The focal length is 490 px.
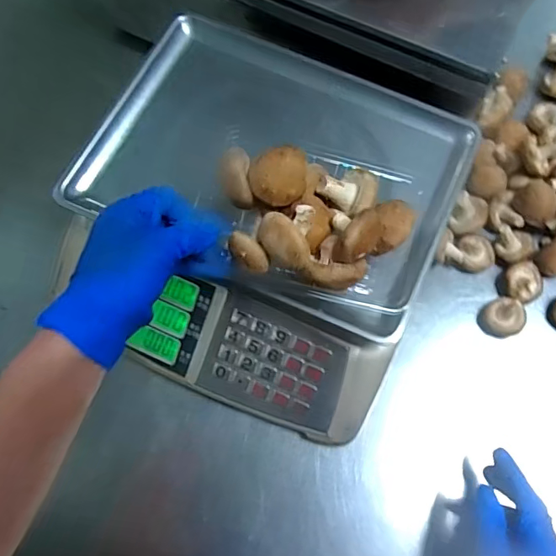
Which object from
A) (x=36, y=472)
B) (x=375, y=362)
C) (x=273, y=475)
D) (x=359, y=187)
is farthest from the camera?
(x=273, y=475)

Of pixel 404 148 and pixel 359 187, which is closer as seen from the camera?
pixel 359 187

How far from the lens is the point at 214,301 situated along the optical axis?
1.581 feet

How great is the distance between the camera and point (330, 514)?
1.566 ft

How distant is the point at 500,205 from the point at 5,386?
0.491m

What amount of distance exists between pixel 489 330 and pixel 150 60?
0.453 m

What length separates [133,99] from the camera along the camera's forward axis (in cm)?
51.4

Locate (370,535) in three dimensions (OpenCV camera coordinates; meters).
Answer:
(0.093, 0.256, 0.469)

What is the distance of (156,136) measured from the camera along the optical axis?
508 millimetres

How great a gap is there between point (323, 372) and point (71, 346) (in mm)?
223

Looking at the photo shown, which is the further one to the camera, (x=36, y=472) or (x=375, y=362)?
(x=375, y=362)

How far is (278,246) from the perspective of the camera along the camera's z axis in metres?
0.358

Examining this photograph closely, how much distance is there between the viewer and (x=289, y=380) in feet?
1.541

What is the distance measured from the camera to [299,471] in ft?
1.614

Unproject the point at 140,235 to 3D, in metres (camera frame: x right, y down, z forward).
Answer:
(-0.089, -0.027, 0.346)

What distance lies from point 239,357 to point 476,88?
35.0cm

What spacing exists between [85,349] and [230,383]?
19.7 cm

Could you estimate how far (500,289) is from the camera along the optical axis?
1.743 ft

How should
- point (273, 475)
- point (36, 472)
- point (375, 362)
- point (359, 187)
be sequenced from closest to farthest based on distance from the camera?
point (36, 472), point (359, 187), point (375, 362), point (273, 475)

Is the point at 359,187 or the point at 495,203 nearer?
the point at 359,187

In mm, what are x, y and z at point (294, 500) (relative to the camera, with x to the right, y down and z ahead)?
(19, 223, 483)

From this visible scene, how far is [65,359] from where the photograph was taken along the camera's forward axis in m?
0.316

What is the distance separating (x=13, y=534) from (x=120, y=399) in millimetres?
184
